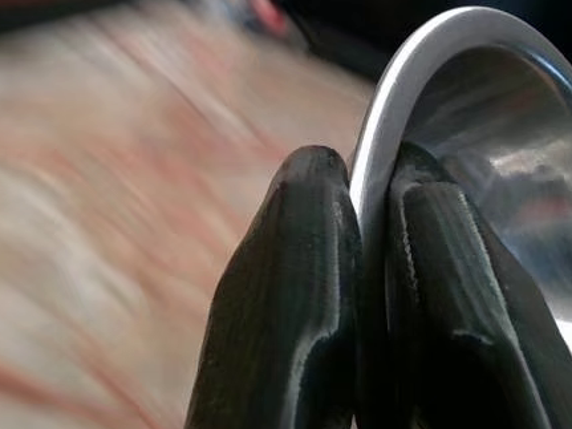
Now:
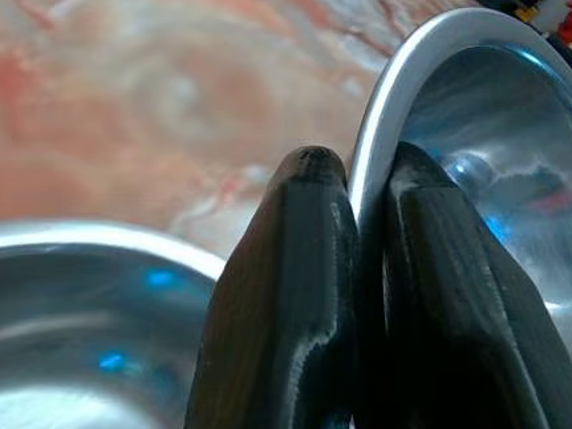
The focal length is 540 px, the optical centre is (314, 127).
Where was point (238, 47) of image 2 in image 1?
hidden
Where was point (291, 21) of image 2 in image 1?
hidden
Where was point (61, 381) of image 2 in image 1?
out of view
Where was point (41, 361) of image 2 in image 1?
out of view
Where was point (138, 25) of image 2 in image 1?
hidden
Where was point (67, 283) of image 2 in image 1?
hidden
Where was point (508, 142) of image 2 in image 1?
moved
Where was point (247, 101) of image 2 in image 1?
hidden
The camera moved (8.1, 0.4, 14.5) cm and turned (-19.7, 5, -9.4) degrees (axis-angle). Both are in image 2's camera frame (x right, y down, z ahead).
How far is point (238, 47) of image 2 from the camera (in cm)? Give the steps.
Same point in image 1: hidden, so can't triangulate
Estimated depth ~ 35.2 cm
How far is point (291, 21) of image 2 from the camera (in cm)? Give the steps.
Same point in image 1: hidden, so can't triangulate
Estimated depth ~ 41.5 cm
